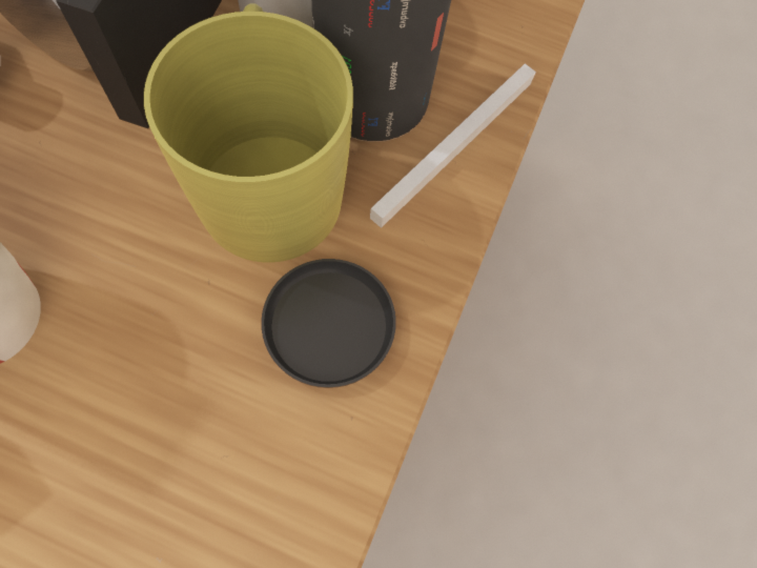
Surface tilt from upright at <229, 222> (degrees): 3°
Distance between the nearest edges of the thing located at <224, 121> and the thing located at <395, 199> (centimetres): 1.6 cm
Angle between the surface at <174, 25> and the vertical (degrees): 0°
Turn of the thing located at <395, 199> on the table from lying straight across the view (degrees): 48°
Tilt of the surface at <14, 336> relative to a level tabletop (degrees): 83°
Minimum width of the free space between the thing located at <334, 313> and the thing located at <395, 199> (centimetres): 2.9 cm
